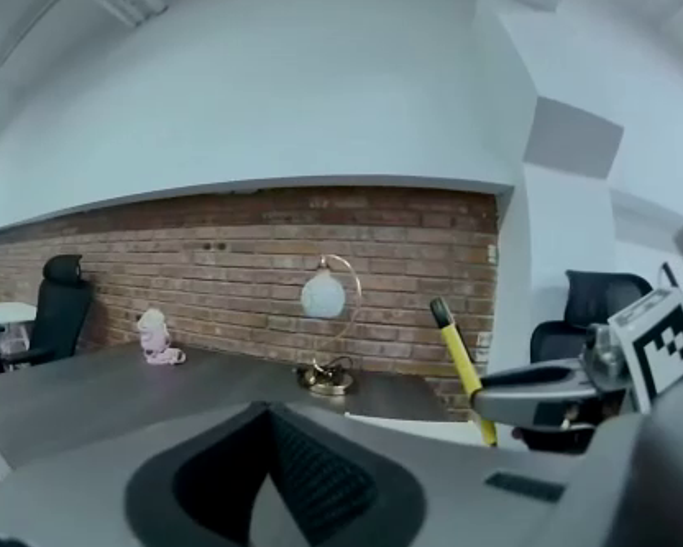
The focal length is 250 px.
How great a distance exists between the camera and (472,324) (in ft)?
2.954

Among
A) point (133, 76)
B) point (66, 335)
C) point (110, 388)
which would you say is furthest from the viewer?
point (133, 76)

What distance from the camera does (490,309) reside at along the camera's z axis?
903 mm

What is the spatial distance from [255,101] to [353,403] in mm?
1101

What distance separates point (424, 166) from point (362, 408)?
0.742 metres

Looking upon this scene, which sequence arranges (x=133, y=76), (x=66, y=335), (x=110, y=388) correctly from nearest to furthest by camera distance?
1. (x=110, y=388)
2. (x=66, y=335)
3. (x=133, y=76)

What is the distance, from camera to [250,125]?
0.812 metres

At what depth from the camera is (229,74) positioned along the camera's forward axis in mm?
831

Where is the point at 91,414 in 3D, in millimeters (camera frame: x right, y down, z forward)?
(-505, 308, 301)

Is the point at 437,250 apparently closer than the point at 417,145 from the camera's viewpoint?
No

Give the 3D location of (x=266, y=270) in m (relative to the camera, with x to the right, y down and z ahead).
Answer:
(-0.284, -0.014, 0.921)

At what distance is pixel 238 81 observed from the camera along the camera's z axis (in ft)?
2.713

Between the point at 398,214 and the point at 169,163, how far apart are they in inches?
36.80

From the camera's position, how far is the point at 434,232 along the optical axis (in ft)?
3.016

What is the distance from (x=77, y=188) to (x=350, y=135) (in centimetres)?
144.2

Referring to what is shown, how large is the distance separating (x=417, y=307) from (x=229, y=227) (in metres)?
0.793

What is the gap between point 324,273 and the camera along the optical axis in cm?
76.4

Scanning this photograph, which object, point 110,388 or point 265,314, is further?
point 265,314

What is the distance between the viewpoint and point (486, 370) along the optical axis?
0.887 meters

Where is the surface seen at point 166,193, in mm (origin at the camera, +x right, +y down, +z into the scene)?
(-712, -356, 842)

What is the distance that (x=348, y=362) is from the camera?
898 millimetres

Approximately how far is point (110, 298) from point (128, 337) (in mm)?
249
